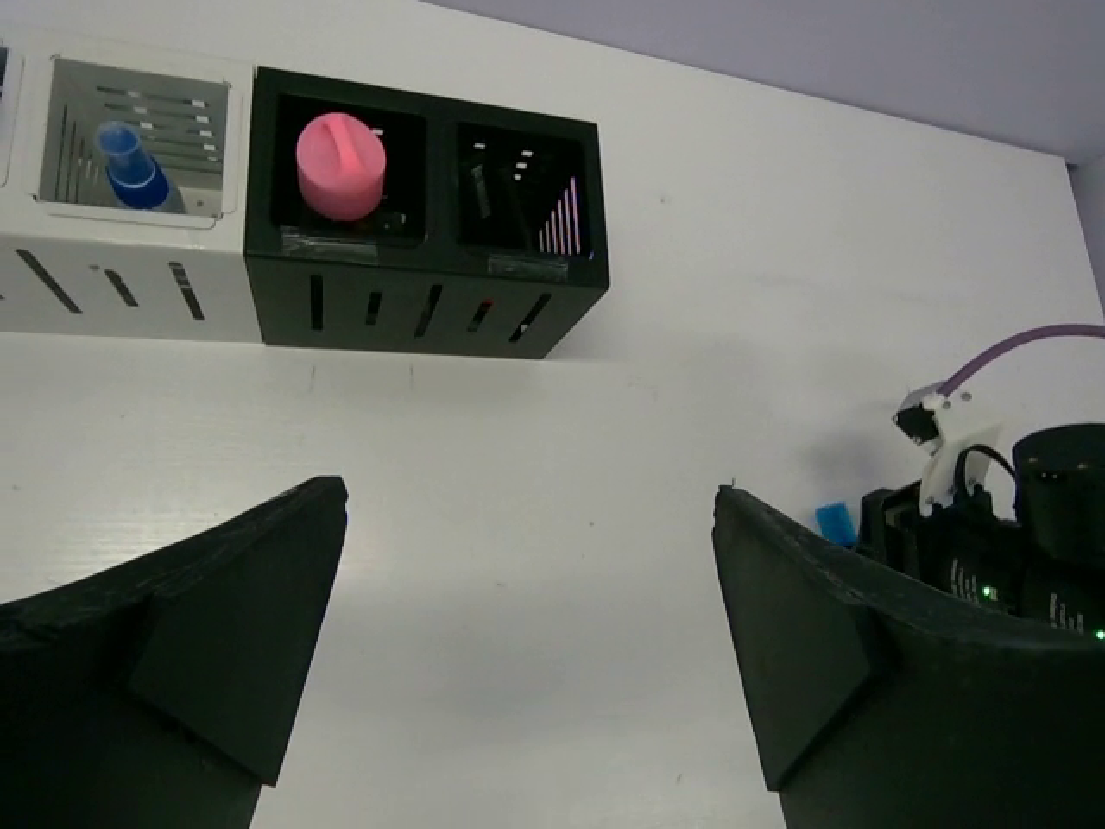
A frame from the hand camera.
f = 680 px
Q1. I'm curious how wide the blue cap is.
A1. 0.8 inches

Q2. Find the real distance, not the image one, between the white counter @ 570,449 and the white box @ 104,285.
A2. 11.6 inches

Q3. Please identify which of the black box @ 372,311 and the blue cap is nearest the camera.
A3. the blue cap

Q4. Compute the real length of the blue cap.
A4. 1.6 inches

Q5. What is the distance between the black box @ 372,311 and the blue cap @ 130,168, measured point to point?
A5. 5.3 inches

